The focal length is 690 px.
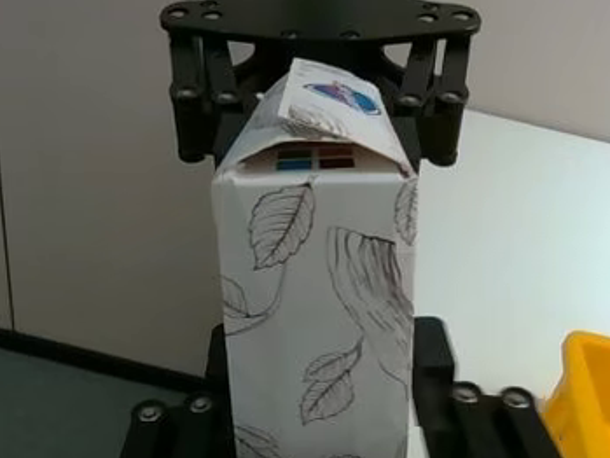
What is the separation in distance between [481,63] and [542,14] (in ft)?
0.298

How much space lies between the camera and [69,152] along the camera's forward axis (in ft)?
3.503

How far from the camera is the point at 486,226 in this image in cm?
66.8

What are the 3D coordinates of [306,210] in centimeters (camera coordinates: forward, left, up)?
(12.9, 0.0, 0.3)

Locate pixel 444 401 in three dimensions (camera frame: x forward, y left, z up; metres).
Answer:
(0.156, -0.032, -0.040)

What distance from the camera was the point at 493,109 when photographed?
35.65 inches

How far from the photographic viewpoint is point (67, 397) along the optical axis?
1.256 meters

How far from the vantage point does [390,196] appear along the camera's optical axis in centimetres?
12.8

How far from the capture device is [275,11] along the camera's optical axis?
0.200 meters

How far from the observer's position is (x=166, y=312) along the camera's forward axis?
1.210 metres

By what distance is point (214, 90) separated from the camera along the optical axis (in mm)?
183

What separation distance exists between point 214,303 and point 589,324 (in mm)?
733

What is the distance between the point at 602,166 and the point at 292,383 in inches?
29.70

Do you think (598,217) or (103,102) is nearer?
(598,217)

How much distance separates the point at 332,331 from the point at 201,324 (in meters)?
1.097

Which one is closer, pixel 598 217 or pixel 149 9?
pixel 598 217

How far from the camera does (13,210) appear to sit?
1.155 meters

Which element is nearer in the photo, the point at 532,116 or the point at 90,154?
the point at 532,116

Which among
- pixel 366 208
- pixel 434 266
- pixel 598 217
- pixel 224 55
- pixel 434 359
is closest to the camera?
pixel 366 208

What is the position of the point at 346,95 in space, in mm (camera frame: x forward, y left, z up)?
(153, -9, 29)

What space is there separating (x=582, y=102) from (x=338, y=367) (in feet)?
2.737

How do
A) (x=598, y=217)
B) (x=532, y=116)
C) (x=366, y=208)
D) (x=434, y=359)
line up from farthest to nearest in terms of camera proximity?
1. (x=532, y=116)
2. (x=598, y=217)
3. (x=434, y=359)
4. (x=366, y=208)

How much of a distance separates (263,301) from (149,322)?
3.749 feet
